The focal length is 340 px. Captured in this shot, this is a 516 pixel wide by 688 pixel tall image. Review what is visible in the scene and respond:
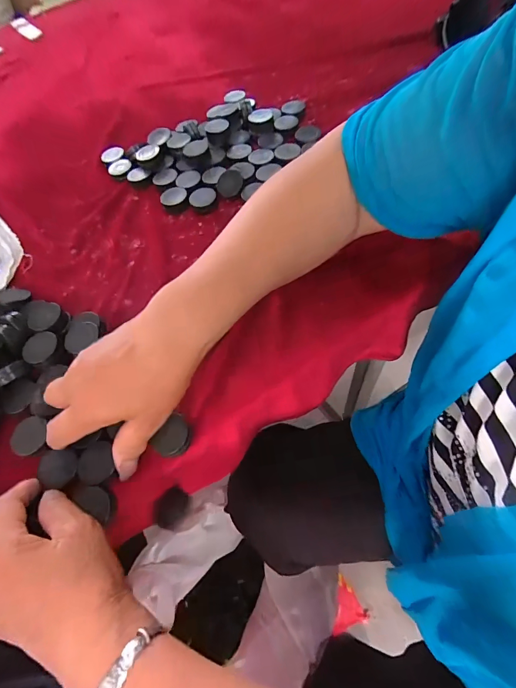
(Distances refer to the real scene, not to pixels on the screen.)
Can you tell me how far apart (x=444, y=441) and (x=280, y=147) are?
38.0 centimetres

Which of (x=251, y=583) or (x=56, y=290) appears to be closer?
(x=56, y=290)

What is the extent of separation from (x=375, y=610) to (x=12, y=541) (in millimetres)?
877

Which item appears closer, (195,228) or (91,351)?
(91,351)

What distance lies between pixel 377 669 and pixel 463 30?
0.930m

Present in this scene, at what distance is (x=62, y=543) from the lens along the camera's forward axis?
0.205m

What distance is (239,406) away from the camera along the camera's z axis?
0.938 ft

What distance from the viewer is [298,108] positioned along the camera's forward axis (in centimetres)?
47.1

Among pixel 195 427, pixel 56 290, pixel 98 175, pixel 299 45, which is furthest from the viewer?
pixel 299 45

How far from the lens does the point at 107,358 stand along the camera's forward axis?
233 mm

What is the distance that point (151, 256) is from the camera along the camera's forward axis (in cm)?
39.0

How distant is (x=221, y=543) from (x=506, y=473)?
0.538 m

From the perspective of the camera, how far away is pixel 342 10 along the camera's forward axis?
63.1cm

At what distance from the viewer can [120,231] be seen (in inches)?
16.29

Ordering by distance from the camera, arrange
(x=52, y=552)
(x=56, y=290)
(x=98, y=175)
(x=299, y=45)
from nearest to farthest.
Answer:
(x=52, y=552)
(x=56, y=290)
(x=98, y=175)
(x=299, y=45)

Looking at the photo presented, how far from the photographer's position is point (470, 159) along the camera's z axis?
0.693ft

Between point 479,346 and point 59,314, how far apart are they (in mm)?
360

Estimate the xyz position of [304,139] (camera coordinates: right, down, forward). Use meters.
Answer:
(0.060, -0.261, 0.436)

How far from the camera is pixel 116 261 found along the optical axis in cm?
39.6

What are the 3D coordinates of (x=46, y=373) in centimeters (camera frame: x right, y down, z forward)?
(-19.4, 2.7, 31.4)

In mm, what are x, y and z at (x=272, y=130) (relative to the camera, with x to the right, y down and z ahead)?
(19, -284, 455)

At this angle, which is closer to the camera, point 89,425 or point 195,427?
point 89,425

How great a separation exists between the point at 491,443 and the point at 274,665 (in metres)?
0.525
